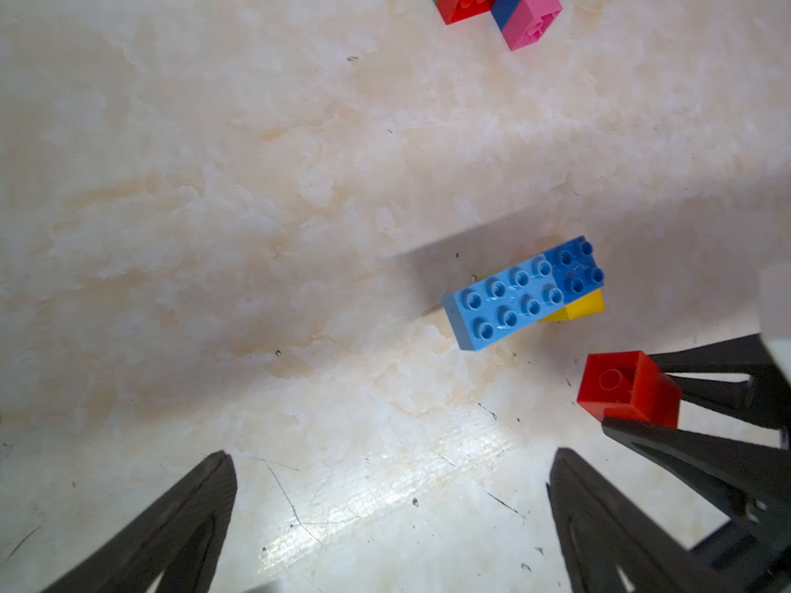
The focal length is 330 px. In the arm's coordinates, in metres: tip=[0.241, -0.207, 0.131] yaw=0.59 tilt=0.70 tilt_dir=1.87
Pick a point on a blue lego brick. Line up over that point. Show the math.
Blue lego brick: pixel (520, 295)
Where the gripper would land: (343, 408)
Error right in the image ~ 0.093 m
Error up in the image ~ 0.062 m
Image right, in the arm's axes = (cos(yaw), sin(yaw)) = (cos(0.59), sin(0.59)) = (0.831, 0.556)
Image up, in the arm's axes = (-sin(yaw), cos(yaw)) = (-0.556, 0.831)
Move = error right * image right + error up * image up = 0.093 * (0.831, 0.556) + 0.062 * (-0.556, 0.831) = (0.043, 0.103) m
Goal = tip + move = (0.241, -0.207) + (0.043, 0.103) = (0.284, -0.104) m
Length of the move = sqrt(0.043**2 + 0.103**2) = 0.112 m
Lined up to begin with (within 0.02 m)? 0.112 >= 0.02, so no
